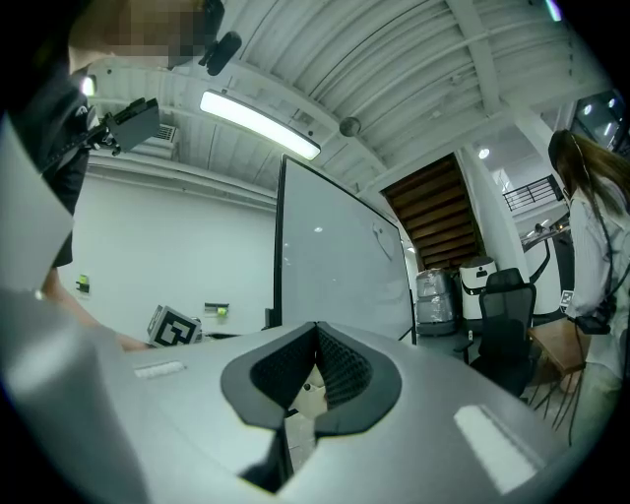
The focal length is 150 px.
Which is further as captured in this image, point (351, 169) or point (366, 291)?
point (351, 169)

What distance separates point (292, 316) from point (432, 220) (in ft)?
9.462

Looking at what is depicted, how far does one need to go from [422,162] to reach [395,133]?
52.0cm

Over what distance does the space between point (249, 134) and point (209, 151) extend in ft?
2.330

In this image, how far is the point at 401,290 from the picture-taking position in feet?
3.323

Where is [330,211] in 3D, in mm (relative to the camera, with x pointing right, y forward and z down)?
(61, 635, -173)

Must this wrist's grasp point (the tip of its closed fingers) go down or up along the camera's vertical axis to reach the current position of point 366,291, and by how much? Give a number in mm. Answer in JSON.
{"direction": "down", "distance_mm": 141}

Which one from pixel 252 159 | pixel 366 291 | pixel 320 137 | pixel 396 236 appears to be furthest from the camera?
pixel 252 159

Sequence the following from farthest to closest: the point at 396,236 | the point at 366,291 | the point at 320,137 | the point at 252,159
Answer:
the point at 252,159, the point at 320,137, the point at 396,236, the point at 366,291

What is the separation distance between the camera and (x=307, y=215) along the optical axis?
0.533 meters

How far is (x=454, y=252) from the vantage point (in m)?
2.268

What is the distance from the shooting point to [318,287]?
47.8cm

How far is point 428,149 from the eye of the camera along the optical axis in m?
1.308

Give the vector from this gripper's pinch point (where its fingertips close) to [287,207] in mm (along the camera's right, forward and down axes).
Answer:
(-87, 371, -198)

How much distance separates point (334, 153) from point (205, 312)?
2.549 m

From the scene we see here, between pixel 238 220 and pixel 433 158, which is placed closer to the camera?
pixel 433 158

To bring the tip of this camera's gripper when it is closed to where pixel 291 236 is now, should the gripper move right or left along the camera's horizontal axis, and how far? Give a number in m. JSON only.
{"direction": "left", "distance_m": 0.070}

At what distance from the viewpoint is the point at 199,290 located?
148.6cm

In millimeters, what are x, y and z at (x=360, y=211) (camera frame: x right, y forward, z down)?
(268, 861, -239)

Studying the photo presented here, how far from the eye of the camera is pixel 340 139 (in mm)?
1523

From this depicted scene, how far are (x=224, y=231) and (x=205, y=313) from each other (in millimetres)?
1097

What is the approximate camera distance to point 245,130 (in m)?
1.072

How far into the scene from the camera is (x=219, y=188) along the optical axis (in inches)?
63.63

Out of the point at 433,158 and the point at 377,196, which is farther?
the point at 377,196

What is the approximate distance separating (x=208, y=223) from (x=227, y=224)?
0.274 m

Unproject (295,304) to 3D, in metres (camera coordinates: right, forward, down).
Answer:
(-0.059, 0.408, 0.154)

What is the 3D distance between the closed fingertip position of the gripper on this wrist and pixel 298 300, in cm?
32.8
